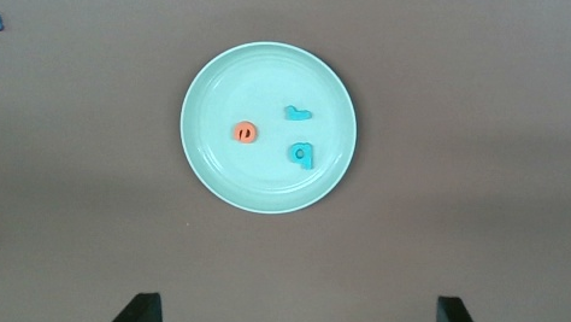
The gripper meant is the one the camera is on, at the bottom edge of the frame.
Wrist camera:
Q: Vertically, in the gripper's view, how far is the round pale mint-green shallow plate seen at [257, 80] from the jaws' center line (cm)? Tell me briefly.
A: Approximately 8.1 cm up.
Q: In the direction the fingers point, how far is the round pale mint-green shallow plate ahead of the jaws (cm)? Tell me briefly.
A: About 38.2 cm along the axis.
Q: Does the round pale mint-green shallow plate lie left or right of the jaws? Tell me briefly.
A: My answer: left.
